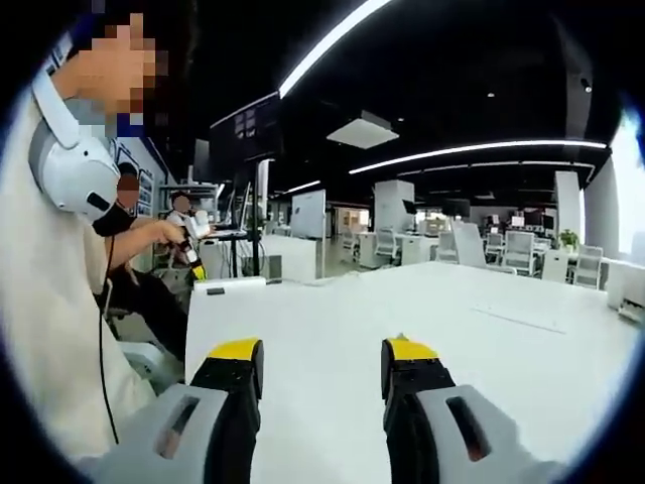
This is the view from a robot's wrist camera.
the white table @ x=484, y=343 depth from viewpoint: 0.26 metres
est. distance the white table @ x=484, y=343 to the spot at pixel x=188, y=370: 0.46 metres
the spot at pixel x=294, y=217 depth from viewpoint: 3.19 metres
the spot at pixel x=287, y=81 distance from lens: 1.84 metres
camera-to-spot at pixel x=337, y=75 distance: 2.02 metres
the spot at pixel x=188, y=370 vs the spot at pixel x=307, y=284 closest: the spot at pixel x=188, y=370
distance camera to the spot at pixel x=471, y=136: 2.86 metres
